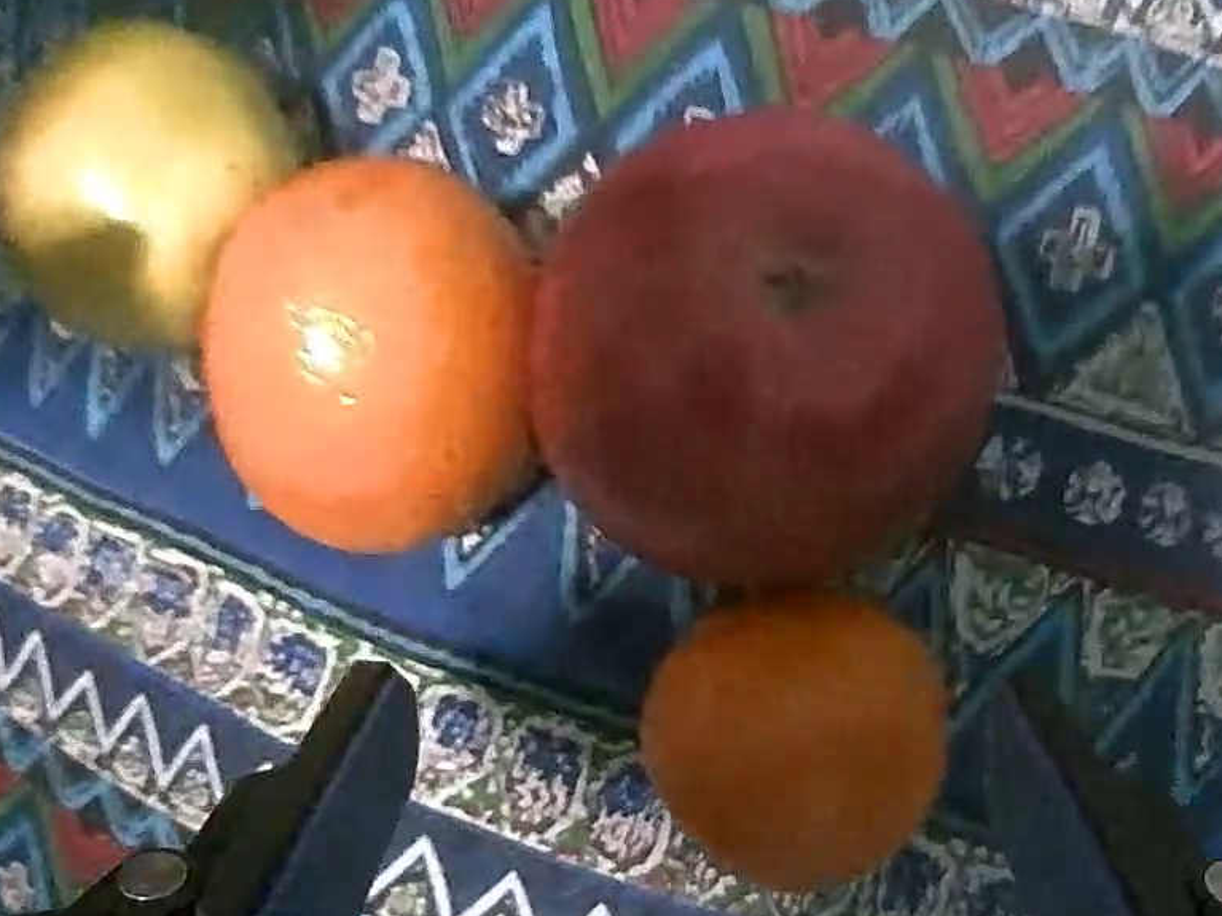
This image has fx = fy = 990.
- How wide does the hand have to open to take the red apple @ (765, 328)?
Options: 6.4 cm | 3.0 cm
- 6.4 cm
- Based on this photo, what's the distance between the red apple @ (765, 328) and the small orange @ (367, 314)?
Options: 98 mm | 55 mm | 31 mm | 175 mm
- 55 mm
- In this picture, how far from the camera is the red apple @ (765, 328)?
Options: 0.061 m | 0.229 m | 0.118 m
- 0.118 m
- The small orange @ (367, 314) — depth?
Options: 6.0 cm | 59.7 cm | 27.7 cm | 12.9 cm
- 12.9 cm
